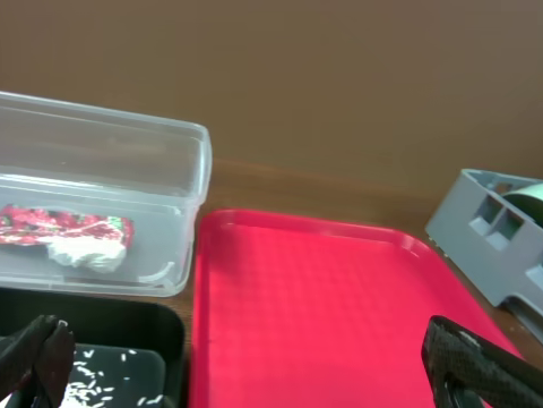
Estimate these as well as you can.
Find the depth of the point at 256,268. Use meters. 0.386
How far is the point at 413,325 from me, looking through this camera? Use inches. 14.5
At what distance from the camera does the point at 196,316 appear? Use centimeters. 29.7
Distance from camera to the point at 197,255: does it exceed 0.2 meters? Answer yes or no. Yes.
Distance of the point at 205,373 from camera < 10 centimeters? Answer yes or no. No.
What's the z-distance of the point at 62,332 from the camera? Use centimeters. 8.8
